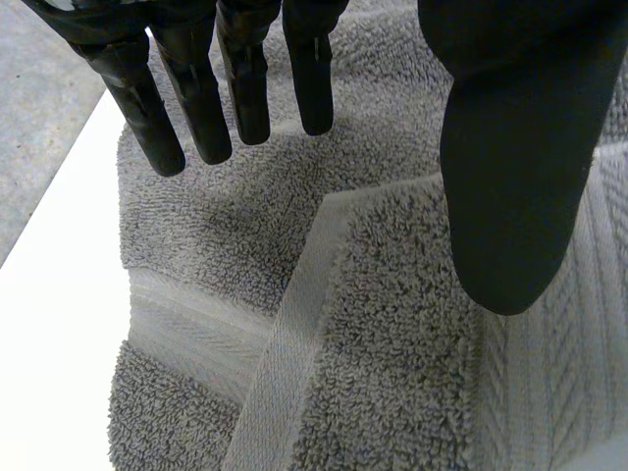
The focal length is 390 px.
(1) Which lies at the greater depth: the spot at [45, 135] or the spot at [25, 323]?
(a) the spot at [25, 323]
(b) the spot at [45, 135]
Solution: (b) the spot at [45, 135]
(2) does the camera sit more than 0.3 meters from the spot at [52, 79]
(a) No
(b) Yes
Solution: (b) Yes
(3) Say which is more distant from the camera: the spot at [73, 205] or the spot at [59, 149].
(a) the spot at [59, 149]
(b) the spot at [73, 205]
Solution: (a) the spot at [59, 149]
